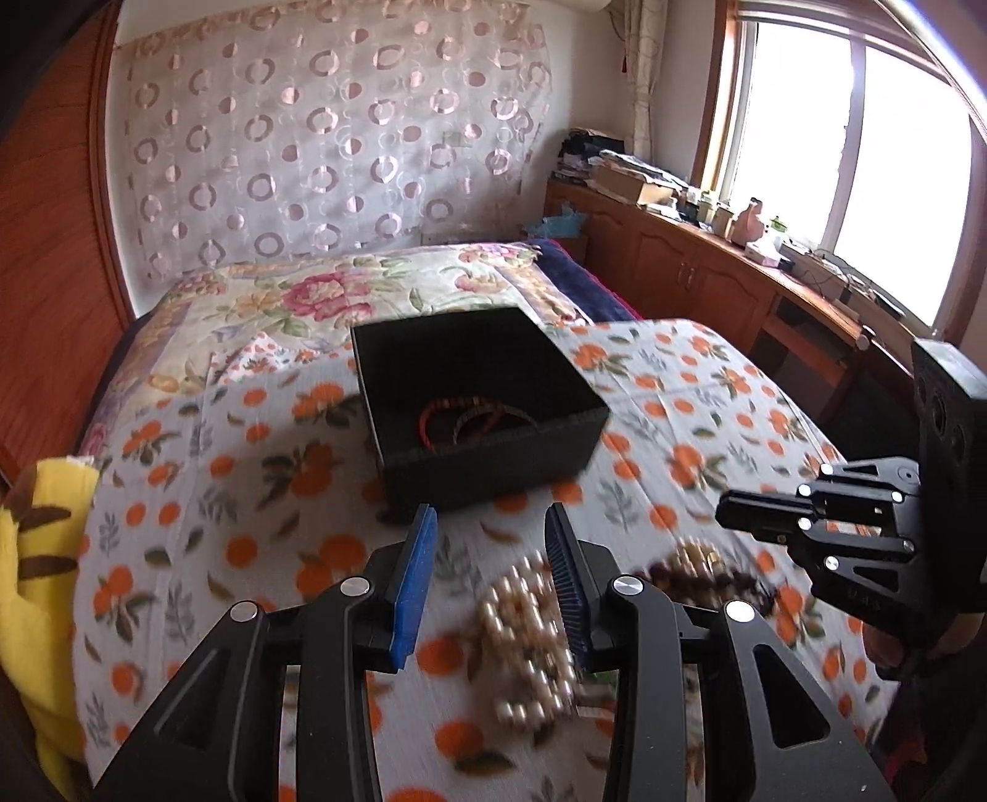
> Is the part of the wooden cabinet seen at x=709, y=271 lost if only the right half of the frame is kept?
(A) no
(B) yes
A
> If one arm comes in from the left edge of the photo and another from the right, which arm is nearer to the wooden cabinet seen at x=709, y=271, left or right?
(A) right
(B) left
A
